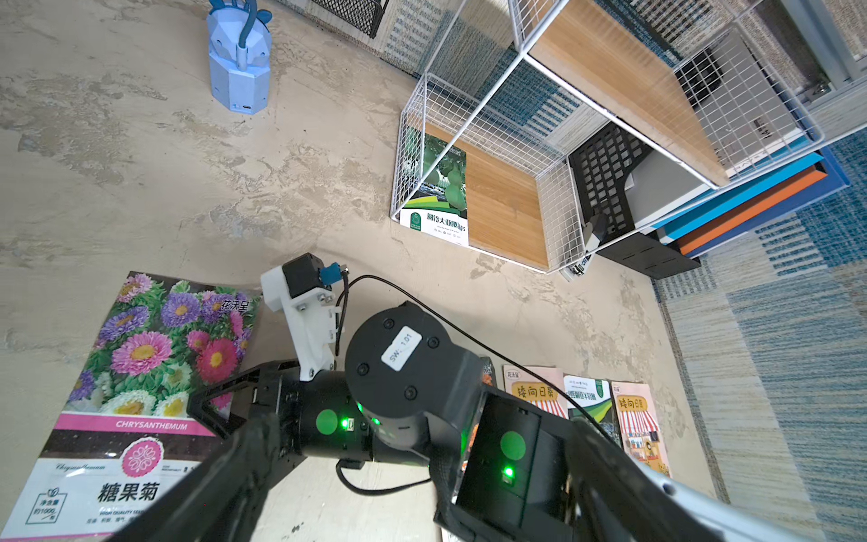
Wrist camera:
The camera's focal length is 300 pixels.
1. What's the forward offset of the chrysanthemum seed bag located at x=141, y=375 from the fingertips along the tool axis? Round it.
Approx. 12 cm
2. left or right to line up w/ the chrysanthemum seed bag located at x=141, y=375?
Left
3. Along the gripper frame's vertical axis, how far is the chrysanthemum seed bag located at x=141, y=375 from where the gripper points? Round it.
10 cm down
